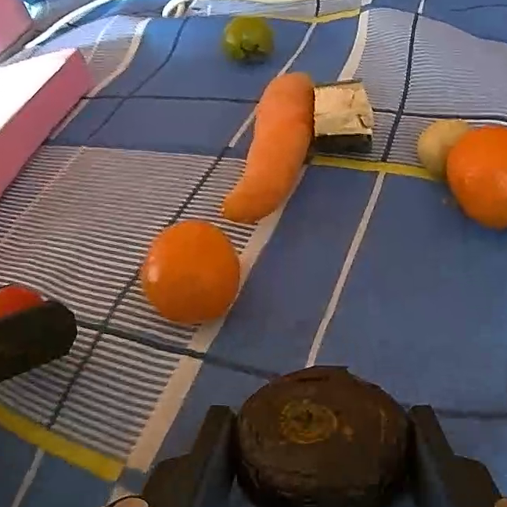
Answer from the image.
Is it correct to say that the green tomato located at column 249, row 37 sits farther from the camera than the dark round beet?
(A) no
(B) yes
B
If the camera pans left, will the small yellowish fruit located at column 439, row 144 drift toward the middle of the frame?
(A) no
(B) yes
A
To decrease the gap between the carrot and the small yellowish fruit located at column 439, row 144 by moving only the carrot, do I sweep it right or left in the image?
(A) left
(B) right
B
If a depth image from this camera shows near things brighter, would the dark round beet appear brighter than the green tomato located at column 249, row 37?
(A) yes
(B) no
A
